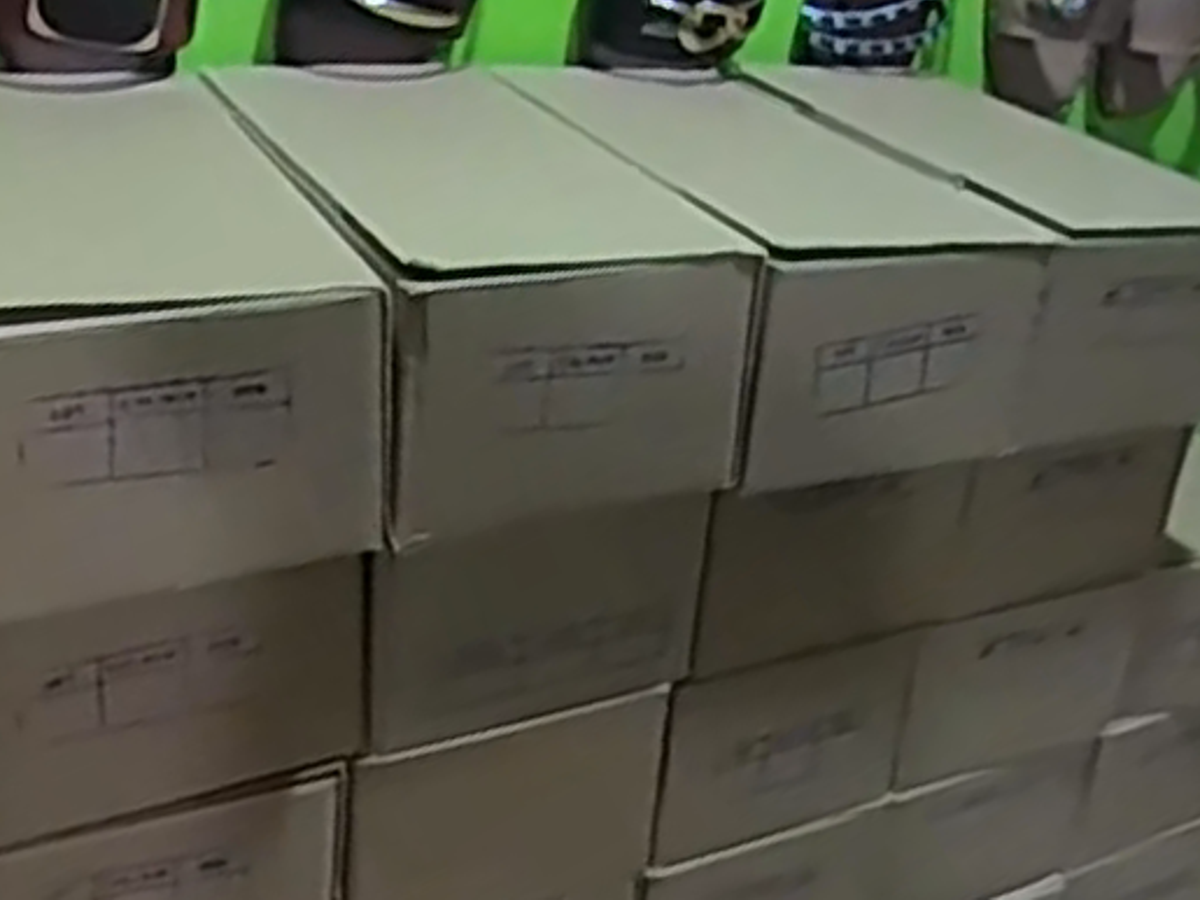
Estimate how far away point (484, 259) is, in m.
0.581
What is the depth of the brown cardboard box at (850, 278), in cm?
72.3
